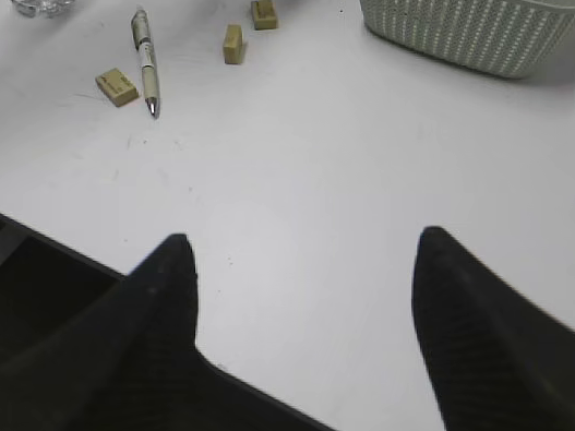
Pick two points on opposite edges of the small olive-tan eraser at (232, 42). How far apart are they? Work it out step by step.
Real span: about 3.6 cm
Edges: (232, 24), (232, 63)
Span in the image = 63 - 24 = 39 px
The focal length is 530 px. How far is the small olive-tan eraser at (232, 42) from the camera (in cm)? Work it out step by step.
Depth = focal length * real span / span in the image = 530 * 3.6 / 39 = 48.9 cm
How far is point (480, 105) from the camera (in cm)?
46.7
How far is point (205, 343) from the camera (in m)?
0.332
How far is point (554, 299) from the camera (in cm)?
35.6
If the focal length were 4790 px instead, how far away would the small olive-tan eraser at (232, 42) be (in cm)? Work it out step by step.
Depth = focal length * real span / span in the image = 4790 * 3.6 / 39 = 442.2 cm
